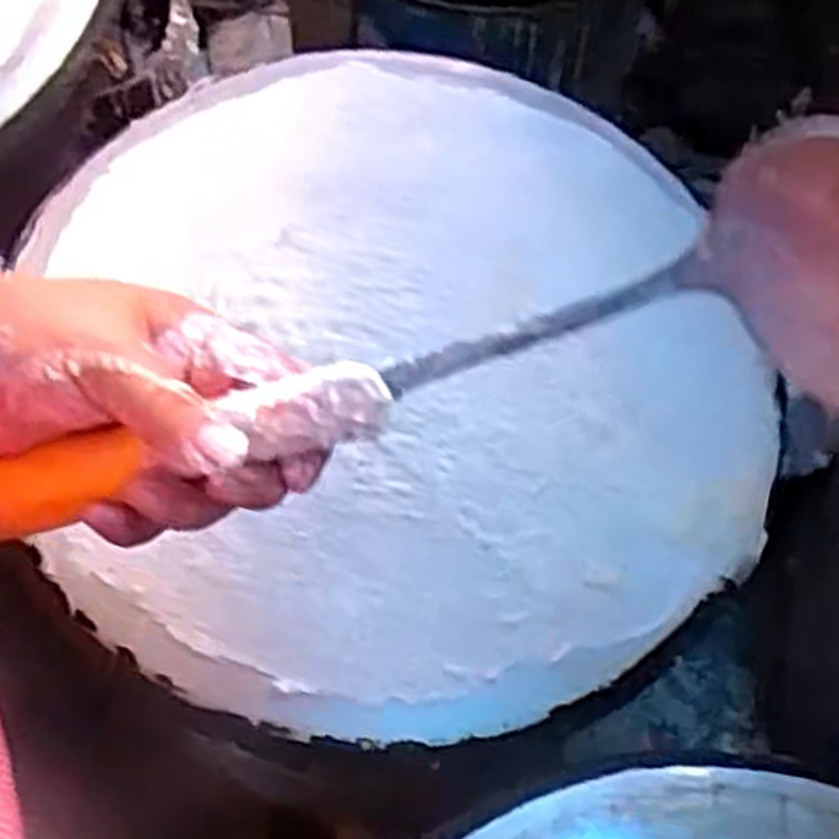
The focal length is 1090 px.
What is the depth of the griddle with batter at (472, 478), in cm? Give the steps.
Edge pixels: (35, 542), (765, 538)
Actual span ≈ 35.0 cm
Span in pixels = √((765 - 35)² + (542 - 538)²) = 730 px
Depth = focal length × actual span / span in pixels = 1090 × 35.0 / 730 = 52.3 cm
